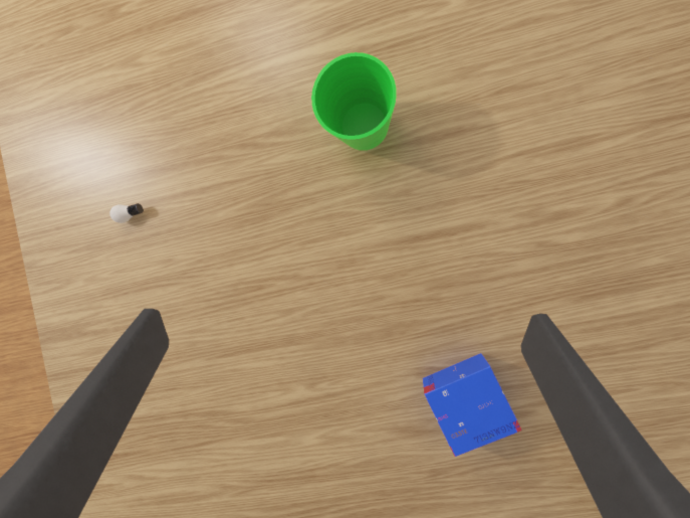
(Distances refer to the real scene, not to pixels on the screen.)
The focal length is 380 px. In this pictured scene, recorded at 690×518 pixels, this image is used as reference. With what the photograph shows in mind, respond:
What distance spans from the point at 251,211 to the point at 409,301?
0.198m

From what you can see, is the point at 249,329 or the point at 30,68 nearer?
the point at 249,329

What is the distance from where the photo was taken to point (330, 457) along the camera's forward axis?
414mm

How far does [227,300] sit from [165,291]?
7.7 cm

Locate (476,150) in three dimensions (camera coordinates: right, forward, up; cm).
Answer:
(13.2, 38.2, 10.9)

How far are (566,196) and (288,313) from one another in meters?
0.307

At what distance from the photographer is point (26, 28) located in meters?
0.466

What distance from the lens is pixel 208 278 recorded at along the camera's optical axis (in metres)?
0.433

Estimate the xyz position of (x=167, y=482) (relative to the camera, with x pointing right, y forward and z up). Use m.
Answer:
(-0.208, 0.447, -0.260)

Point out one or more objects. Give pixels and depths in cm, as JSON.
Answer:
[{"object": "bulb", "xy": [125, 212], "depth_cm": 43.0}, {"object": "cup", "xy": [355, 100], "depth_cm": 38.8}, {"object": "box", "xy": [469, 404], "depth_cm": 34.4}]

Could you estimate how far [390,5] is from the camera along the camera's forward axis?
393 millimetres

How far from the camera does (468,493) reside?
0.390 m

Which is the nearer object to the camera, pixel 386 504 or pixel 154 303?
pixel 386 504

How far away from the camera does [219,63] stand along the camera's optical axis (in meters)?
0.426

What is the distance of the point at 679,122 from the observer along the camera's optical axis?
352 mm

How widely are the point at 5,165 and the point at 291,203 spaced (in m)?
0.370

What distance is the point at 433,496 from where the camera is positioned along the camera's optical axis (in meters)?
0.396
